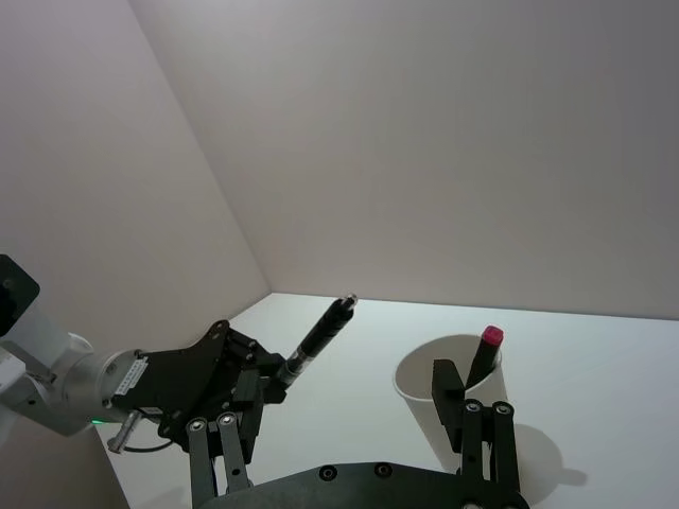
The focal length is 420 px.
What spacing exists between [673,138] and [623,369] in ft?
0.703

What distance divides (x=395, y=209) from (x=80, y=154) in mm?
621

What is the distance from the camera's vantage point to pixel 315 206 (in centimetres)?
76.8

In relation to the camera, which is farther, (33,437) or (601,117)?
(33,437)

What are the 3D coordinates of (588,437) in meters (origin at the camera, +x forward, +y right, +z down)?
(0.345, 0.210, 0.153)

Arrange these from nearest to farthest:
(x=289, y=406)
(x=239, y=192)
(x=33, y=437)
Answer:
(x=289, y=406)
(x=33, y=437)
(x=239, y=192)

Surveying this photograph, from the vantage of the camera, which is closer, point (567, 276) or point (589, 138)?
point (589, 138)

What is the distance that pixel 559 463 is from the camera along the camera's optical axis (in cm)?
33.4

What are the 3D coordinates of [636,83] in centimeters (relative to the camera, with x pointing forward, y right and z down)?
(35.8, 25.9, -14.9)

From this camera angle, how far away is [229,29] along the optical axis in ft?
2.321

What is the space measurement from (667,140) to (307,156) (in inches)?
19.58

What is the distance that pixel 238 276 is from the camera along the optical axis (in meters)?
1.016

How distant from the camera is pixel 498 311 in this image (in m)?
0.572

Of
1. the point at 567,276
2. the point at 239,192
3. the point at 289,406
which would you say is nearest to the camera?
the point at 567,276

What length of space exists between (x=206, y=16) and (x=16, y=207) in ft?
1.584

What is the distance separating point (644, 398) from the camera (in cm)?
36.0

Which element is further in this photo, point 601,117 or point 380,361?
point 380,361

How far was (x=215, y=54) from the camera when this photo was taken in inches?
30.36

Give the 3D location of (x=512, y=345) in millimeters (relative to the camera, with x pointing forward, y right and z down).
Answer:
(495, 210, 108)

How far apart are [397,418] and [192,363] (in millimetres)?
235

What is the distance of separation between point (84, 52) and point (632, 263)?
0.963 meters

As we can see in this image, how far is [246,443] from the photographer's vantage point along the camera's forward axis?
0.448ft

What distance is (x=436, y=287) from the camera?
64.3cm
